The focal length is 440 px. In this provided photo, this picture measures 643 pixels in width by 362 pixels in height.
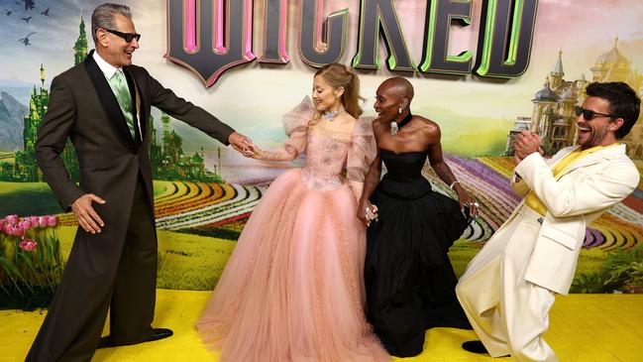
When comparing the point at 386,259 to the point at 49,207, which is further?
the point at 49,207

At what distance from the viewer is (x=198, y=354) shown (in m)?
2.87

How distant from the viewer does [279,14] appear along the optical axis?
139 inches

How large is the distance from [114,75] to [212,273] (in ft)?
6.69

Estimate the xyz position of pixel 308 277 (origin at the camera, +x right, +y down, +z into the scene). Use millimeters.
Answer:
(-83, 623, 2820)

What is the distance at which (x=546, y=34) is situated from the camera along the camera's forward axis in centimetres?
379

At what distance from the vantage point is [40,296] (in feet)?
11.5

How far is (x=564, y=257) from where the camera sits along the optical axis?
7.91ft

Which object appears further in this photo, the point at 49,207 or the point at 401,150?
the point at 49,207

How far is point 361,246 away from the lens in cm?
300

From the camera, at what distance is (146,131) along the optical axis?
270cm

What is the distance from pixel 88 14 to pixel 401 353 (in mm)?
3519

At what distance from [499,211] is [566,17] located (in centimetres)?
179

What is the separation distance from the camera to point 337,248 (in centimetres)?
287

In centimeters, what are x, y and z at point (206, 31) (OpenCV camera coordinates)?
(-93, -121, 351)

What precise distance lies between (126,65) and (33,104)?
157 cm

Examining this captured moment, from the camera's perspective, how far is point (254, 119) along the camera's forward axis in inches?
147

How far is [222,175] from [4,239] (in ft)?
6.00

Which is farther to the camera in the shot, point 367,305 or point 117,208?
point 367,305

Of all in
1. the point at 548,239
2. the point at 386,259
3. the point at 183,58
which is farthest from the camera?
the point at 183,58

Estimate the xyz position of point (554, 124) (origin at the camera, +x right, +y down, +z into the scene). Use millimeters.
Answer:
(2123, -515, 3969)

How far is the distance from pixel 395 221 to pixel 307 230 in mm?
618

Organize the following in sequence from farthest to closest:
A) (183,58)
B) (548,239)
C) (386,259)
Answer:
(183,58), (386,259), (548,239)
